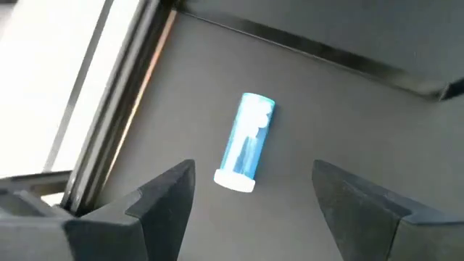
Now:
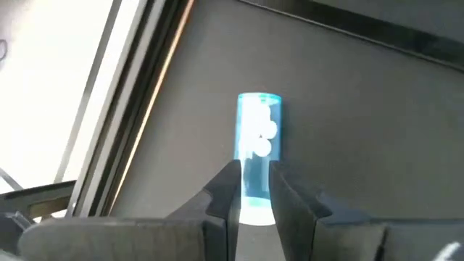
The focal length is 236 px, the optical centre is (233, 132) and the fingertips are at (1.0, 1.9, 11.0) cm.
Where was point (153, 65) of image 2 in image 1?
[139, 71]
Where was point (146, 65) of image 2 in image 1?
[135, 71]
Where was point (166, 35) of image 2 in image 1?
[150, 48]
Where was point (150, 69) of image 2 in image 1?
[137, 75]
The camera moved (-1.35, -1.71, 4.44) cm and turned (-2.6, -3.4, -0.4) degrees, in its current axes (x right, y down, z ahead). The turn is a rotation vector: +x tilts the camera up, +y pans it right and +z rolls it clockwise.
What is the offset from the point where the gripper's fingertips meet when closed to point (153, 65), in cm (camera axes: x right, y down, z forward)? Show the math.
Same point in image 1: (139, 71)
Lens distortion: small
Corrected for the turn = (139, 71) rotated by (2.6, 3.4, 0.4) degrees = (154, 60)
Parallax in y = 60 − 65 = -5 px, too small to triangulate
Depth by eye ≈ 15.1 cm
Right of the camera = (x − centre x) × depth ÷ focal length = (153 − 233) × 15.1 ÷ 236 = -5.1 cm
Down from the camera = (y − centre y) × depth ÷ focal length = (65 − 132) × 15.1 ÷ 236 = -4.3 cm
From the fingertips = (right, down, depth) − fingertips = (-5.1, -4.3, 15.1) − (1.0, 1.9, 11.0) = (-6.1, -6.2, 4.1) cm
Is that point where the fingertips would close? no
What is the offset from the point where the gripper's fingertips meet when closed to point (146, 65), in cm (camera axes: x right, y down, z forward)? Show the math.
Same point in image 1: (135, 71)
Lens distortion: small
Corrected for the turn = (135, 71) rotated by (2.6, 3.4, 0.4) degrees = (150, 60)
Parallax in y = 60 − 65 = -5 px, too small to triangulate
Depth by eye ≈ 14.8 cm
Right of the camera = (x − centre x) × depth ÷ focal length = (146 − 233) × 14.8 ÷ 236 = -5.5 cm
Down from the camera = (y − centre y) × depth ÷ focal length = (65 − 132) × 14.8 ÷ 236 = -4.2 cm
From the fingertips = (right, down, depth) − fingertips = (-5.5, -4.2, 14.8) − (1.0, 1.9, 11.0) = (-6.5, -6.1, 3.8) cm
Is that point where the fingertips would close? no
